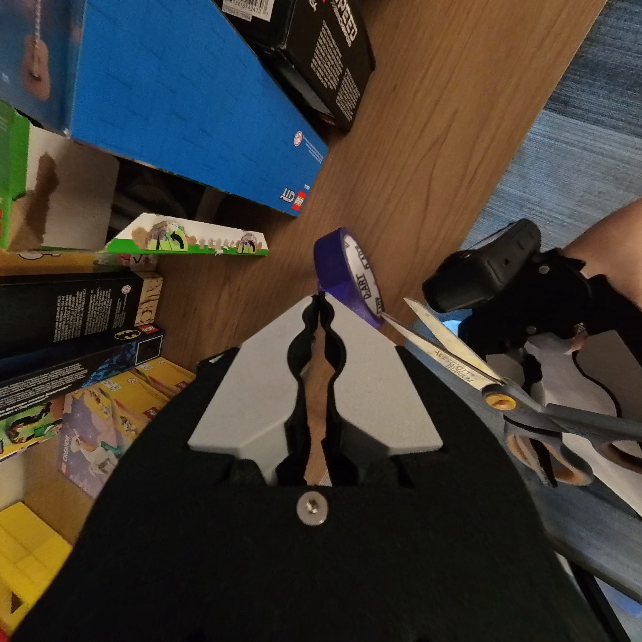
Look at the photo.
Is the spot at column 413, row 536 located more distant from the camera compared to the purple tape roll at column 338, row 274?
Options: No | Yes
=> No
Is the black box at column 323, row 45 located more distant from the camera compared to the spot at column 609, row 189?
Options: Yes | No
=> No
Is the big blue box at column 180, row 104 located more distant from the camera compared to the scissors at column 451, row 357?
Options: No | Yes
=> No
Is the spot at column 437, row 108 located more distant from the camera compared to the spot at column 591, row 592?
Options: No | Yes
=> No
